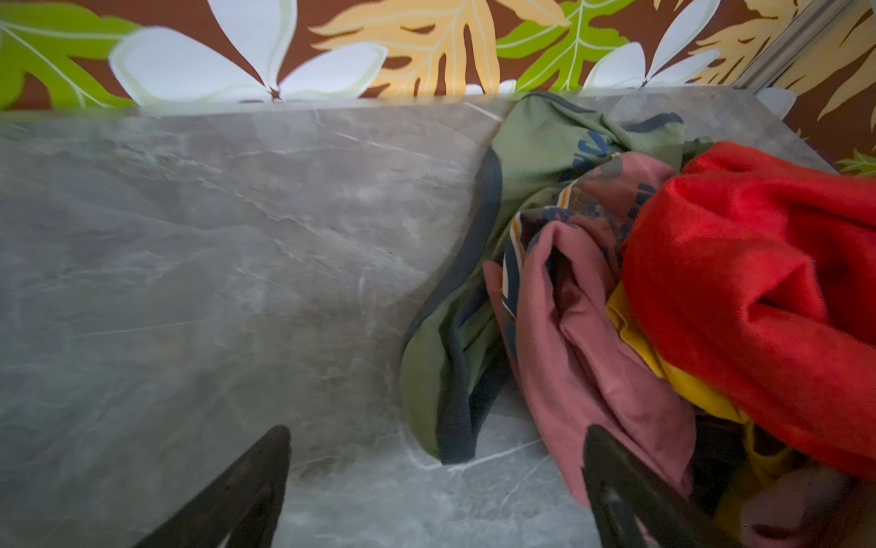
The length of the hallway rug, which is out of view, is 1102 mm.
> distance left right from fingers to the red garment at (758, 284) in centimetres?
right by 10.4 centimetres
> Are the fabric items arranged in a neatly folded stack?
No, they are lying in a crumpled heap.
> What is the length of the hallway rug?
1102 mm
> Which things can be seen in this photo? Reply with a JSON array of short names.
["green garment with dark trim", "pink garment", "red cloth", "yellow cloth", "grey marbled surface", "floral-patterned backdrop", "dark gripper fingers"]
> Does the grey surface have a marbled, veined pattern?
Yes, it does.
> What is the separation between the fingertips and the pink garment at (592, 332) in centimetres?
approx. 10.3 centimetres
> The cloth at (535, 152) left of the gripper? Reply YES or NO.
NO
